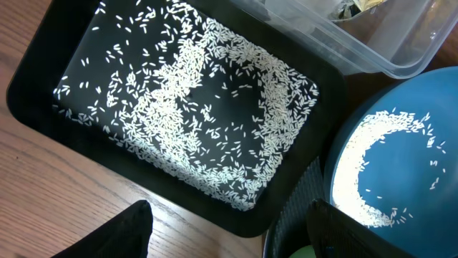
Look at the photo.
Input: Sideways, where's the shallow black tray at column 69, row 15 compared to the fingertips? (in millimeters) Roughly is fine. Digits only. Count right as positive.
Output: -154
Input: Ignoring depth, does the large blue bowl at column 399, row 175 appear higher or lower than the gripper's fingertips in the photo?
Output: higher
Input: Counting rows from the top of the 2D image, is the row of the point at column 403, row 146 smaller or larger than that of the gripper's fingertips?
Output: smaller
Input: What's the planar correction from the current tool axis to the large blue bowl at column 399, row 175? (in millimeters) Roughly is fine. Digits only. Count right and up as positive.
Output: [196, -93]
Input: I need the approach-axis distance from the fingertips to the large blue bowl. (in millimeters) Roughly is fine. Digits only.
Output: 146
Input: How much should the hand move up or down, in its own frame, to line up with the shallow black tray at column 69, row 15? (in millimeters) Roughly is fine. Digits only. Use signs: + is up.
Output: 73
